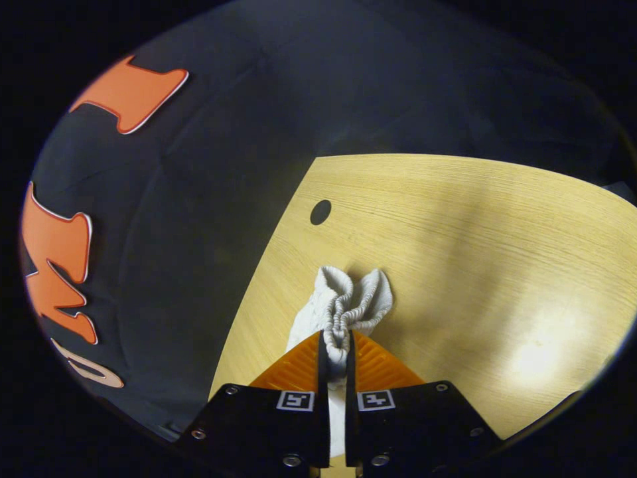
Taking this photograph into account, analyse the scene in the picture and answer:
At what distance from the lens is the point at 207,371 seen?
45.4cm

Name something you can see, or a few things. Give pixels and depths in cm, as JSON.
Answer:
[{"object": "pale wood-grain worktop", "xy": [490, 253], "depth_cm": 15.6}, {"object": "white trousers", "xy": [340, 313], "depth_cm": 16.3}]

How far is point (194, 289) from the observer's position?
1.345 feet

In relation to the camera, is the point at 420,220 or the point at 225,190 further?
the point at 225,190

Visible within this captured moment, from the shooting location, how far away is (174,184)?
319 mm

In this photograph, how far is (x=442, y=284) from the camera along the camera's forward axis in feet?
0.598

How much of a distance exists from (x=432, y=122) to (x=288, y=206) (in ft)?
1.482

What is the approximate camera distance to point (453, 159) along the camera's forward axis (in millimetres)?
228

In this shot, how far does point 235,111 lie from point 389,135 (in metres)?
0.366

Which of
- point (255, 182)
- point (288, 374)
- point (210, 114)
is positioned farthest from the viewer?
point (255, 182)

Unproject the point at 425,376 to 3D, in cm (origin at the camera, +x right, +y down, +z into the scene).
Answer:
(10.1, 15.0, 14.5)

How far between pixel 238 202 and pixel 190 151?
0.532 feet

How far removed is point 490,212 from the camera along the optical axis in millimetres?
169

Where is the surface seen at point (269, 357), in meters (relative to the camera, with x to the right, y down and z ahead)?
(-0.093, 0.239, 0.320)

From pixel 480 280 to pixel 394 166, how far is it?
9.07 inches

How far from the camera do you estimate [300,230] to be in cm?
40.8

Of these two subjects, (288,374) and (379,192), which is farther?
(379,192)

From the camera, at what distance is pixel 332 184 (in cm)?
40.0
